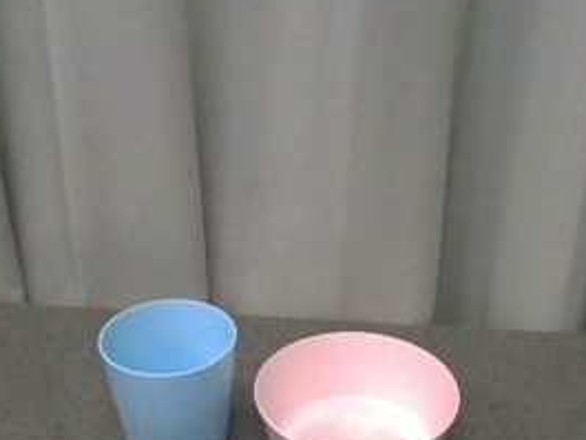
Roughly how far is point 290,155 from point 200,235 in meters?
0.09

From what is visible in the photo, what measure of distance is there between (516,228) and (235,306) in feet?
0.71

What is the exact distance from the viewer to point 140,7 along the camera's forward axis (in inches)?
22.08

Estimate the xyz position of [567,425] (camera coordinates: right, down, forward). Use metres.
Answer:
(0.174, 0.130, 0.545)

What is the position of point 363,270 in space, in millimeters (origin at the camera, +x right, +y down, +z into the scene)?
(51, 38, 639)

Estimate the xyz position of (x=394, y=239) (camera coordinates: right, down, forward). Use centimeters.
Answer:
(7.2, 1.5, 62.8)

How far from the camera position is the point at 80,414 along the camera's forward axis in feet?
1.81

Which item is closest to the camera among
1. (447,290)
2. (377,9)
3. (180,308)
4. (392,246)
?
(180,308)

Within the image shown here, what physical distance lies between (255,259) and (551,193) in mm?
215

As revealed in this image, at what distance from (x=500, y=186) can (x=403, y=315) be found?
0.12 m

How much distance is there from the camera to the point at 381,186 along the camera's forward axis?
0.61 metres

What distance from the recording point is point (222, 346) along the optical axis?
0.50 metres

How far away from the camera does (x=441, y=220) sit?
0.64m

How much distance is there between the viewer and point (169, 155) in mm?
608

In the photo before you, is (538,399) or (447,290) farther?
(447,290)

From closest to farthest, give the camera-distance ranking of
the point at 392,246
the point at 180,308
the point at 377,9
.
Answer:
1. the point at 180,308
2. the point at 377,9
3. the point at 392,246

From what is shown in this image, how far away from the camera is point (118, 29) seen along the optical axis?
22.26 inches

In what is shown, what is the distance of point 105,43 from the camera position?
1.870 feet

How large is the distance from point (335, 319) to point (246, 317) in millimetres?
67

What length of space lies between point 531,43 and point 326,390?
258 millimetres

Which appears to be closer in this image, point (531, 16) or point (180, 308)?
point (180, 308)

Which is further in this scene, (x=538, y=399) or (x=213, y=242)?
(x=213, y=242)

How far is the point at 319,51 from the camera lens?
572 millimetres
